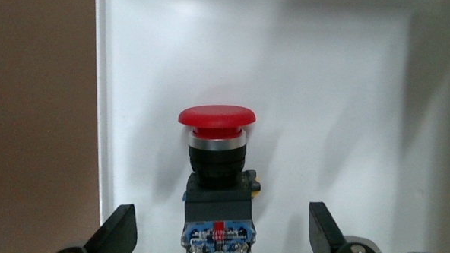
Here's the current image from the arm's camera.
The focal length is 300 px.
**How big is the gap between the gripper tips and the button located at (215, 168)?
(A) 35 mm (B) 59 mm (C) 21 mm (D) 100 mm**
A

